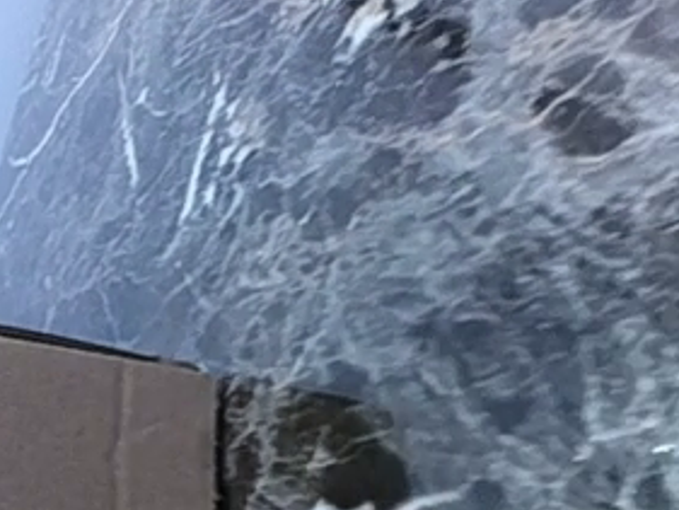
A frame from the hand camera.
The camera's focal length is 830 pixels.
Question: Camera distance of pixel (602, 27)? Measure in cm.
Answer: 10.8

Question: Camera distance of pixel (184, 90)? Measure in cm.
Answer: 24.8

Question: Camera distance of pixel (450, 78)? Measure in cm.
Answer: 13.5

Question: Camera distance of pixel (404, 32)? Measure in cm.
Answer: 15.1

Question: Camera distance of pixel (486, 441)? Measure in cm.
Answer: 10.5

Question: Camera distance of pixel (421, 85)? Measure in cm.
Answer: 14.1

